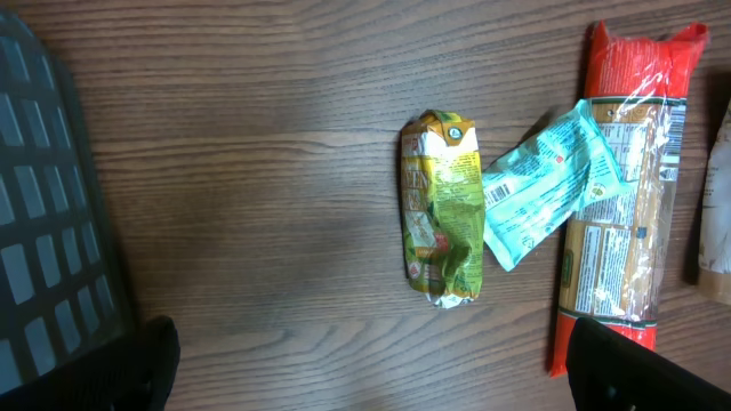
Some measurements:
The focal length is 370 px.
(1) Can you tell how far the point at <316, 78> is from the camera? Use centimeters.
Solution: approx. 28.8 cm
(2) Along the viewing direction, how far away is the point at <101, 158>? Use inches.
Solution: approx. 10.8 in
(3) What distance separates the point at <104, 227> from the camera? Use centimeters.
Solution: approx. 26.8 cm
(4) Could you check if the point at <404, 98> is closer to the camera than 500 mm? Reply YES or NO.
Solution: YES
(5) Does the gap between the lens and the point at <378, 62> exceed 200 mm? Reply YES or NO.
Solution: YES
